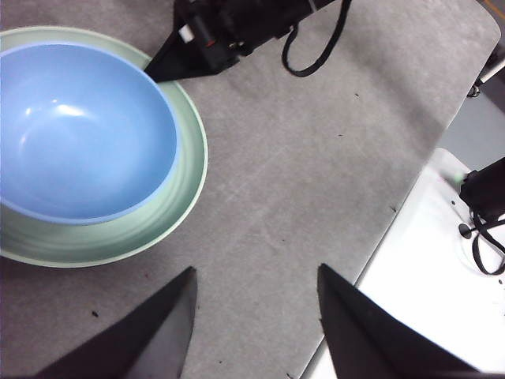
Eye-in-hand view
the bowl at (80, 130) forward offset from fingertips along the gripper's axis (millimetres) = 178
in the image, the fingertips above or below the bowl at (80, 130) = below
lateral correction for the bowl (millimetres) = left: 142
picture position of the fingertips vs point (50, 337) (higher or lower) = higher
